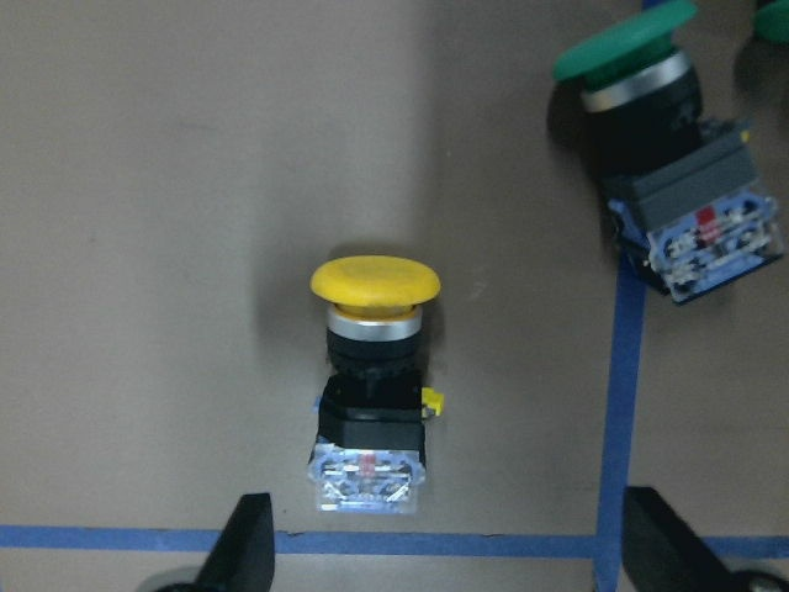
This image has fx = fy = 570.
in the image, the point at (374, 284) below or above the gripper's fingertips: Above.
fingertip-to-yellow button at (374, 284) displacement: 0.8 inches left; 2.4 inches up; 0.4 inches forward.
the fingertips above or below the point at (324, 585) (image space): Above.
